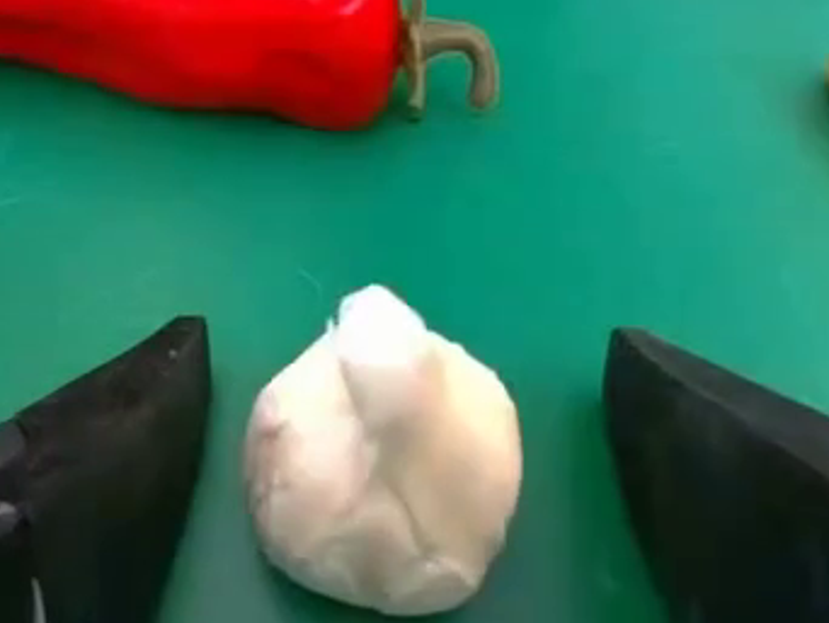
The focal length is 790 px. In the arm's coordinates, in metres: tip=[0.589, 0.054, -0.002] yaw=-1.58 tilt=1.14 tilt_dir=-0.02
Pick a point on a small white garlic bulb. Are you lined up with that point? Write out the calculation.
Small white garlic bulb: at (381, 454)
Where the gripper would land if it went straight down: (406, 375)
Offset right in the image ≈ -0.006 m
Offset up in the image ≈ -0.025 m
Image right, in the arm's axes = (cos(yaw), sin(yaw)) = (cos(-1.58), sin(-1.58)) = (-0.009, -1.000)
Image up, in the arm's axes = (-sin(yaw), cos(yaw)) = (1.000, -0.009)
Move = offset right · image right + offset up · image up = -0.006 · (-0.009, -1.000) + (-0.025) · (1.000, -0.009) = (-0.025, 0.006) m
Target = tip + move = (0.589, 0.054) + (-0.025, 0.006) = (0.564, 0.060) m
Distance to move = √((-0.025)² + 0.006²) = 0.026 m
Lined up (within 0.02 m)? 0.026 ≥ 0.02, so no
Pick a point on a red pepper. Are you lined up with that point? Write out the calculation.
Red pepper: at (112, 6)
Where the gripper would land if it went straight down: (406, 375)
Offset right in the image ≈ -0.049 m
Offset up in the image ≈ 0.056 m
Image right, in the arm's axes = (cos(yaw), sin(yaw)) = (cos(-1.58), sin(-1.58)) = (-0.009, -1.000)
Image up, in the arm's axes = (-sin(yaw), cos(yaw)) = (1.000, -0.009)
Move = offset right · image right + offset up · image up = -0.049 · (-0.009, -1.000) + 0.056 · (1.000, -0.009) = (0.056, 0.048) m
Target = tip + move = (0.589, 0.054) + (0.056, 0.048) = (0.645, 0.102) m
Distance to move = √(0.056² + 0.048²) = 0.074 m
Lined up (within 0.02 m)? 0.074 ≥ 0.02, so no
